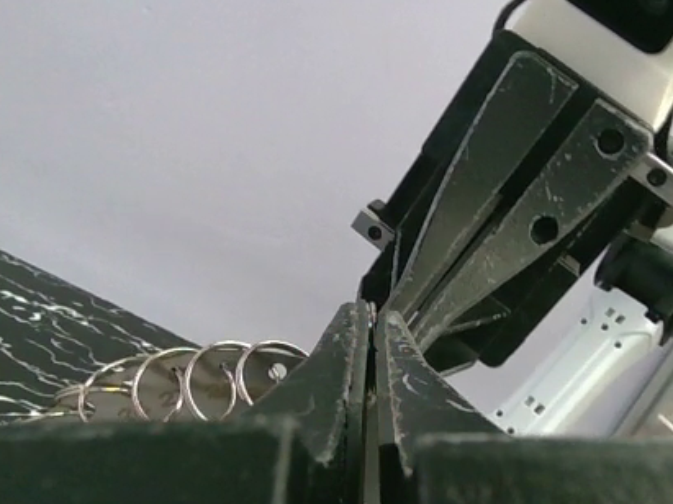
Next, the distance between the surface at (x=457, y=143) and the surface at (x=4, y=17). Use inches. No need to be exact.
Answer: 30 inches
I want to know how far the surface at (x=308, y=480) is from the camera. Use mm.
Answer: 43 millimetres
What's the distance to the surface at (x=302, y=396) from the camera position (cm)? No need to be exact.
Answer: 9 centimetres
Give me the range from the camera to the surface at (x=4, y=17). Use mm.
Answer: 785 millimetres
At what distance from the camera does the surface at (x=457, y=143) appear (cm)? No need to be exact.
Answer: 21 centimetres
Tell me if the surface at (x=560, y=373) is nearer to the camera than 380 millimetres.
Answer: No
